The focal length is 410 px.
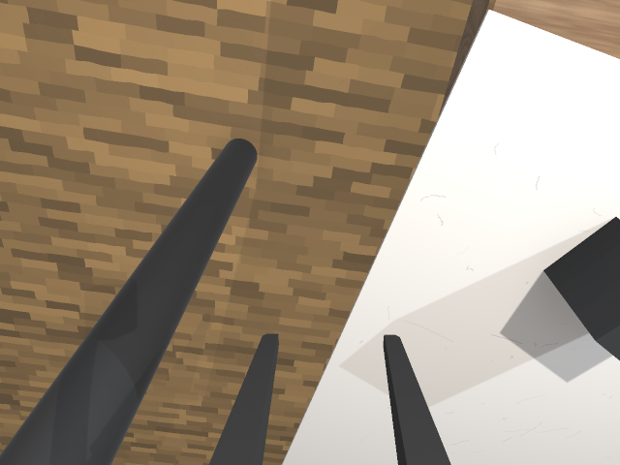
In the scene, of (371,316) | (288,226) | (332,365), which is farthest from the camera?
(288,226)

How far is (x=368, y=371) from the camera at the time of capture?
0.28 meters

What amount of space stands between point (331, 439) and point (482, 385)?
12.3cm

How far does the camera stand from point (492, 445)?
31.1 cm

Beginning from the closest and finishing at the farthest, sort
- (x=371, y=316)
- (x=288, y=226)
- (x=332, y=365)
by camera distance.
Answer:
(x=371, y=316) < (x=332, y=365) < (x=288, y=226)

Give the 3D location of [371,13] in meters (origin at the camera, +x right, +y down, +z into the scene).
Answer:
(0.140, -0.494, 0.916)

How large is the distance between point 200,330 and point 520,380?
1309mm

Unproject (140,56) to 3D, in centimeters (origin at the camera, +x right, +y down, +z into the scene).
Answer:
(-40.3, -42.0, 99.7)

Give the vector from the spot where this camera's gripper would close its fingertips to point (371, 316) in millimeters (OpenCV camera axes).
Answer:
(30, 11, 95)

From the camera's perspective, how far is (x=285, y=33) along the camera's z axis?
3.116ft

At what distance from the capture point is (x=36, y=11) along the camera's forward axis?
3.159ft

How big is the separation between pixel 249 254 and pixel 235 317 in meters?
0.27

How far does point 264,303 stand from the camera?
53.85 inches

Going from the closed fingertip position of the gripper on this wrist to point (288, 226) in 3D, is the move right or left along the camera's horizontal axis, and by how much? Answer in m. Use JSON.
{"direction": "left", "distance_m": 0.071}

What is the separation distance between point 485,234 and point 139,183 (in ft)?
3.67

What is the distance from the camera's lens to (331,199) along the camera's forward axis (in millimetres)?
1157

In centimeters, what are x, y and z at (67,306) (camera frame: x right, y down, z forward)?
(-81.9, 25.2, 142.3)

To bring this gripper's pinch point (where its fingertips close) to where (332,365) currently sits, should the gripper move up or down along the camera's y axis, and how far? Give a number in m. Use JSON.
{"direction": "down", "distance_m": 0.049}

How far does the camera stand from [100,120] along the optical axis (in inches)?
42.69

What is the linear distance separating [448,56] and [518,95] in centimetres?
87.8

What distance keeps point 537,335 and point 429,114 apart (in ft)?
2.84

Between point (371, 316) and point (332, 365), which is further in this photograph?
point (332, 365)

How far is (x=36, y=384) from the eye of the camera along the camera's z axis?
5.378 ft

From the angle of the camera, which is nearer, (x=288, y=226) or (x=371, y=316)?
(x=371, y=316)

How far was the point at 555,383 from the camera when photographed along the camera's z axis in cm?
27.3
